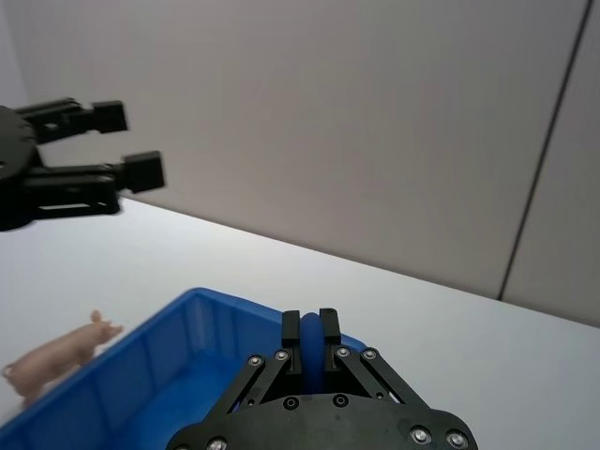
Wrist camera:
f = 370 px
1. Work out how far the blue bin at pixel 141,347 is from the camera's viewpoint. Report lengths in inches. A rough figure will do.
12 inches
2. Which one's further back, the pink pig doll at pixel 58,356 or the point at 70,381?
The pink pig doll at pixel 58,356
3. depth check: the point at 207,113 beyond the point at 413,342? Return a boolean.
True
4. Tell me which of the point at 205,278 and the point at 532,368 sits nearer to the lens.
The point at 532,368
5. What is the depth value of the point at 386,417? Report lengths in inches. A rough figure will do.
4 inches
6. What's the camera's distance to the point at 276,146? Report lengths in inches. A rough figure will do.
22 inches
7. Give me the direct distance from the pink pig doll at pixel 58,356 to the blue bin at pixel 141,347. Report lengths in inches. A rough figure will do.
3 inches
